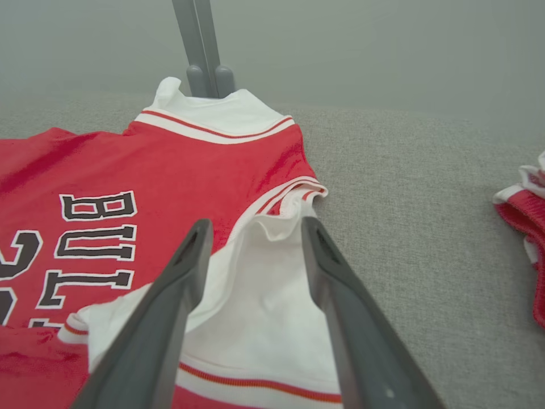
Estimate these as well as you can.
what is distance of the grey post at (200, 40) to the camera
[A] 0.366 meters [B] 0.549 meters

[B]

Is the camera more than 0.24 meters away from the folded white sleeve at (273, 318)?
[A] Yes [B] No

[B]

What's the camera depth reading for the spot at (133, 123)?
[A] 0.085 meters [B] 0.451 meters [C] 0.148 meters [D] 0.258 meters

[D]

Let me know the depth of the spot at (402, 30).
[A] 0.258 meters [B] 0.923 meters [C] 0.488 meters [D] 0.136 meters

[C]

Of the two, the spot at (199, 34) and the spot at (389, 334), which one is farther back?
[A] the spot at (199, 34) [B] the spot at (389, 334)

[A]

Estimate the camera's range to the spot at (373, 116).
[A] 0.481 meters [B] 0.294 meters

[B]

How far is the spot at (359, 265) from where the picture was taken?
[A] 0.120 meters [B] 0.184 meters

[B]

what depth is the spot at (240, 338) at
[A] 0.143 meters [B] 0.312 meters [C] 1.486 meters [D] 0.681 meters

[A]

